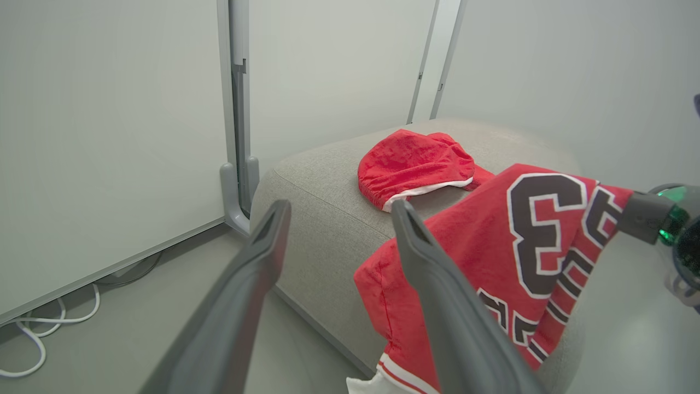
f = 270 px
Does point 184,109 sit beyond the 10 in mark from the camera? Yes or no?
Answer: Yes.
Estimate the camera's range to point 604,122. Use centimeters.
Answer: 96.9 cm.
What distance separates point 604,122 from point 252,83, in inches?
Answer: 49.0 in.
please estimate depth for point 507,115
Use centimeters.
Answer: 120.6 cm.
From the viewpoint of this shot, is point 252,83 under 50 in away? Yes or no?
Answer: Yes.
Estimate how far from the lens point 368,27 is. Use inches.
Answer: 36.9 in.
